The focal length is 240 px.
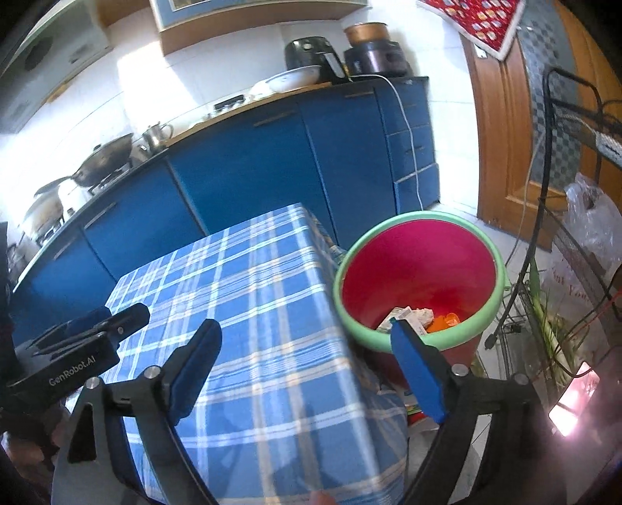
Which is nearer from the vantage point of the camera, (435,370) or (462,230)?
(435,370)

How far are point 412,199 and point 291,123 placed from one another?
30.81 inches

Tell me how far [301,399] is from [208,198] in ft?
2.253

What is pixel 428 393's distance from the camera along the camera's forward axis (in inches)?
2.54

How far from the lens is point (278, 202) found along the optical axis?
0.838 metres

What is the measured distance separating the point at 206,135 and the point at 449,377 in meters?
0.776

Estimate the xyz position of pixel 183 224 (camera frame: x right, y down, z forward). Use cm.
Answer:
(-40.8, -10.6, 69.9)

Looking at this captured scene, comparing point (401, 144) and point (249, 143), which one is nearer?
point (249, 143)

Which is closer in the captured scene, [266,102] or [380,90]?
[266,102]

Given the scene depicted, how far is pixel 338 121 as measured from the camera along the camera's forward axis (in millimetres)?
803

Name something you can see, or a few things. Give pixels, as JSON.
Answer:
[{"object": "black wire rack", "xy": [575, 253]}]

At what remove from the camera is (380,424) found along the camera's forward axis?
193 millimetres

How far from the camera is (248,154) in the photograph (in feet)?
2.318

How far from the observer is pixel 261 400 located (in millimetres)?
191

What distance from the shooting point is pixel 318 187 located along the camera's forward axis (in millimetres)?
888

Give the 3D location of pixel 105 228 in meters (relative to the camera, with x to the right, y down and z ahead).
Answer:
(-0.652, -0.092, 0.557)

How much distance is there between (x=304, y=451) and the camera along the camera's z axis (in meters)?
0.143

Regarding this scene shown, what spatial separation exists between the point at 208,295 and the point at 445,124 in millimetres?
1321
